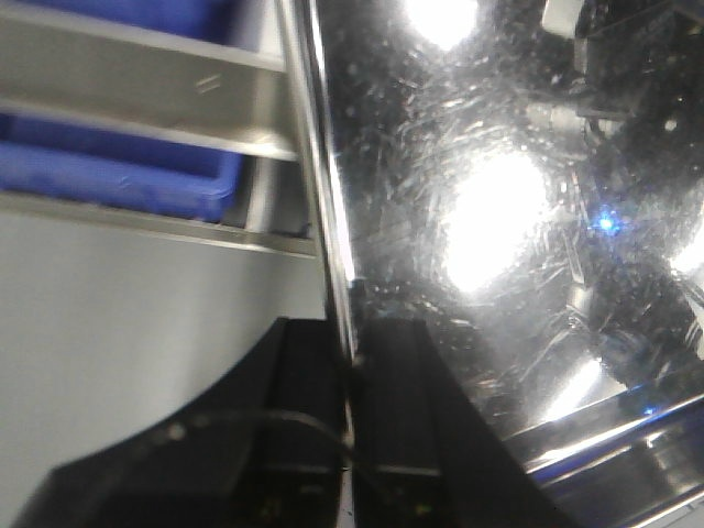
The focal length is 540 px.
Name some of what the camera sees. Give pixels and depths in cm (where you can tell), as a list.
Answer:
- pale wall (132, 309): 92.9 cm
- silver tray (495, 198): 14.6 cm
- rack (143, 89)

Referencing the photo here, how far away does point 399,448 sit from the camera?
7.5 centimetres

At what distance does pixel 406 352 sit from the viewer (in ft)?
0.329

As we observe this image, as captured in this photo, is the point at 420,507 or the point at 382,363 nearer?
the point at 420,507

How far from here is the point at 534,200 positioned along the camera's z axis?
0.489 feet

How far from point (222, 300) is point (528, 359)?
899 millimetres

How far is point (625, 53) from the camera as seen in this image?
0.151 m

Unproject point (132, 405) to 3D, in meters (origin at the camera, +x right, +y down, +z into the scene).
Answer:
(-0.358, 0.285, 0.947)

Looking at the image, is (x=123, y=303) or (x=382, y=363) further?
(x=123, y=303)

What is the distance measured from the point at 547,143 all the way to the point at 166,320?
86.9 cm

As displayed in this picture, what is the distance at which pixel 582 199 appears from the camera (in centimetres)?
15.5

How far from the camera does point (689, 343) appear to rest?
179mm

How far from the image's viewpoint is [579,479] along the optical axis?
172 millimetres

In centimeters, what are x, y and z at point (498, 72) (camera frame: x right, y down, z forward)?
(4.1, -4.3, 14.0)

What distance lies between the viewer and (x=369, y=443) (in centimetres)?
7.7

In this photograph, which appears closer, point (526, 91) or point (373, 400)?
point (373, 400)

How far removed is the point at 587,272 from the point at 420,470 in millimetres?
110

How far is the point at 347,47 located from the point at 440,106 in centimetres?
2.8
